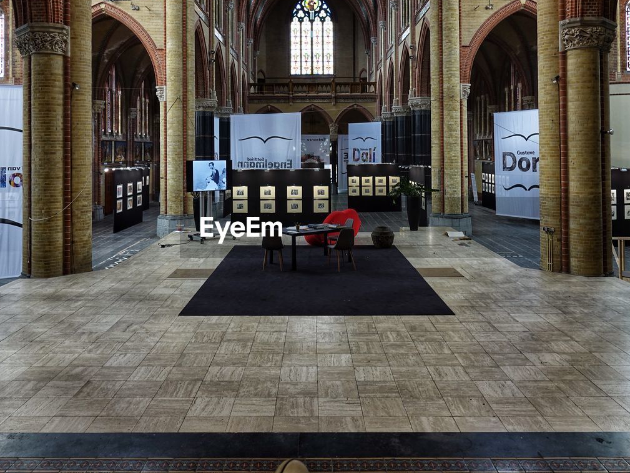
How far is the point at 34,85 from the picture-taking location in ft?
35.3

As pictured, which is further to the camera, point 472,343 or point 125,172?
point 125,172

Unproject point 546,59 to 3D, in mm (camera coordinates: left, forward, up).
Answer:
(-4417, 11419, 3375)

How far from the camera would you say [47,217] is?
10.9m

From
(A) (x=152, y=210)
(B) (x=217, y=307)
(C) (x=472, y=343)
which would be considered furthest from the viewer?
(A) (x=152, y=210)

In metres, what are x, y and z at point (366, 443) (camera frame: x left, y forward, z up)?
(-0.38, 4.45, -1.53)

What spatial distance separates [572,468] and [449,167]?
16.2 meters

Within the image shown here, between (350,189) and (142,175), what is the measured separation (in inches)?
346

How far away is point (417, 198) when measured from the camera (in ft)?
61.6

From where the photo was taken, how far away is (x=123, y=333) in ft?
24.3

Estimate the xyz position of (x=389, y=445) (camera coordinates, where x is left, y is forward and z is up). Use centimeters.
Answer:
(-55, 442, -154)

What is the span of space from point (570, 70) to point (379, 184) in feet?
47.7

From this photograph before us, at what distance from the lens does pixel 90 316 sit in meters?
8.23

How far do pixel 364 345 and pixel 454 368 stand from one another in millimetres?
1183

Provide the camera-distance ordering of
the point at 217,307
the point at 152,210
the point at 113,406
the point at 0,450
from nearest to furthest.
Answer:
the point at 0,450 < the point at 113,406 < the point at 217,307 < the point at 152,210

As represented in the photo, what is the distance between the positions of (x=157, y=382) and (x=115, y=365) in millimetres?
738

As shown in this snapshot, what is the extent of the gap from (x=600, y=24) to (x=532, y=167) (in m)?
7.61

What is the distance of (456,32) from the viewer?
1943 centimetres

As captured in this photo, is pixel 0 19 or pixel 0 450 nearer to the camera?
pixel 0 450

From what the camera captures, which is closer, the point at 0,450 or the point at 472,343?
the point at 0,450

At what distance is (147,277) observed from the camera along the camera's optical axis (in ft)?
36.5

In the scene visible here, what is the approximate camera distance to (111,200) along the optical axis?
24.6 metres

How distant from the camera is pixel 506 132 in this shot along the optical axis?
18.6 metres
